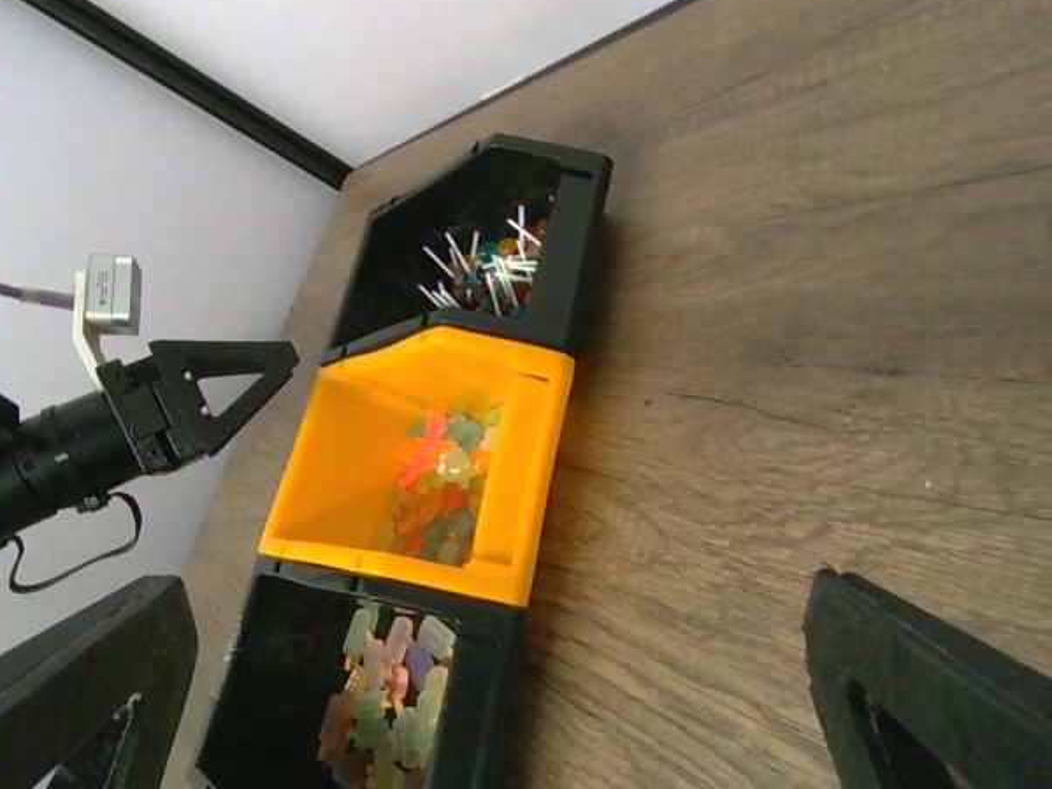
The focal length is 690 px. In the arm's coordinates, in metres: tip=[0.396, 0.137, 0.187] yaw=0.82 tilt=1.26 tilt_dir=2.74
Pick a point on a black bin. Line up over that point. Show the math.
Black bin: pixel (511, 173)
Spot straight below the gripper: (955, 761)
Gap right in the picture ≈ -0.101 m
Gap up in the picture ≈ 0.306 m
Picture right, in the arm's axes = (cos(yaw), sin(yaw)) = (cos(0.82), sin(0.82)) = (0.682, 0.731)
Picture up, in the arm's axes = (-sin(yaw), cos(yaw)) = (-0.731, 0.682)
Move = gap right × picture right + gap up × picture up = -0.101 × (0.682, 0.731) + 0.306 × (-0.731, 0.682) = (-0.293, 0.135) m
Goal = tip + move = (0.396, 0.137) + (-0.293, 0.135) = (0.103, 0.272) m
Distance to move = √((-0.293)² + 0.135²) = 0.323 m
Lined up already (within 0.02 m)? 0.323 ≥ 0.02, so no
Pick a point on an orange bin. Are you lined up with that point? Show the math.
Orange bin: pixel (332, 508)
Spot straight below the gripper: (955, 761)
Gap right in the picture ≈ -0.280 m
Gap up in the picture ≈ 0.162 m
Picture right, in the arm's axes = (cos(yaw), sin(yaw)) = (cos(0.82), sin(0.82)) = (0.682, 0.731)
Picture up, in the arm's axes = (-sin(yaw), cos(yaw)) = (-0.731, 0.682)
Move = gap right × picture right + gap up × picture up = -0.280 × (0.682, 0.731) + 0.162 × (-0.731, 0.682) = (-0.309, -0.094) m
Goal = tip + move = (0.396, 0.137) + (-0.309, -0.094) = (0.087, 0.043) m
Distance to move = √((-0.309)² + (-0.094)²) = 0.323 m
Lined up (within 0.02 m)? 0.323 ≥ 0.02, so no
